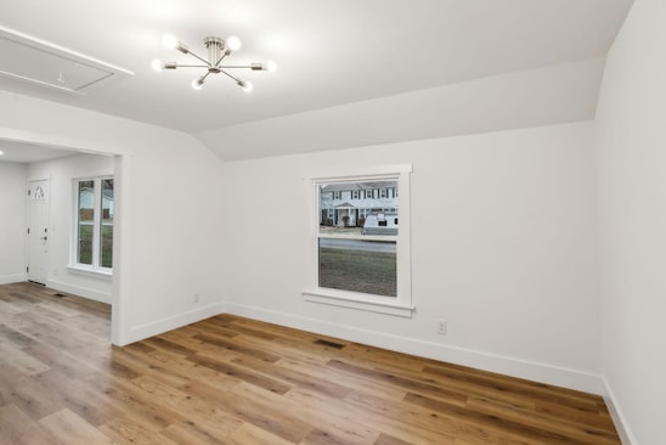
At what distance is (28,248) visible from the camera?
256 inches

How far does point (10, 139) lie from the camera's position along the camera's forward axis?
8.88ft

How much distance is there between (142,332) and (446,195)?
3655 mm

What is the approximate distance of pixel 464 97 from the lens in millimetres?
2812

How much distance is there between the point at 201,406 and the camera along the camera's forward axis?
7.82 feet

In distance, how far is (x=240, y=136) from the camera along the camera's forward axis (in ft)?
13.1

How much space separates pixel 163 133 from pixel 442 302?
3.71 m

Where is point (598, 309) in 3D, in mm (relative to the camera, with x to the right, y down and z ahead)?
(2102, 698, 2735)

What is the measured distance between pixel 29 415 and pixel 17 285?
227 inches

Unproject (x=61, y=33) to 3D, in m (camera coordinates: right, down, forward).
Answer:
(-1.59, -1.10, 1.85)

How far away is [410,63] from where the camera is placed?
2.34 m

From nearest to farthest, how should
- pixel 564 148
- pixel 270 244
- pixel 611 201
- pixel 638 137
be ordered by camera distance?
pixel 638 137 < pixel 611 201 < pixel 564 148 < pixel 270 244

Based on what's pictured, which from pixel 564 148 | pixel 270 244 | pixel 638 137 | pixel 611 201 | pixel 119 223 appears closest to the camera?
pixel 638 137

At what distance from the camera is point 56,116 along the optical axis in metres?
2.97

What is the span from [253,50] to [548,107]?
7.59ft

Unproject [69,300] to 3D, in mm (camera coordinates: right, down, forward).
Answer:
(-4389, 1309, 5141)

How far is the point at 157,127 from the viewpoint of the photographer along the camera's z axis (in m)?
3.81

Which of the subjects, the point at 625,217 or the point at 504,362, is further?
the point at 504,362

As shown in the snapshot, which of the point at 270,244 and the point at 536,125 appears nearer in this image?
the point at 536,125

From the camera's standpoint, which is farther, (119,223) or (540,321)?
(119,223)

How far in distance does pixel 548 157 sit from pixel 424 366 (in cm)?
216

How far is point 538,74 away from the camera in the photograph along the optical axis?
251 cm

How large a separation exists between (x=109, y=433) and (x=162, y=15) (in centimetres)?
257
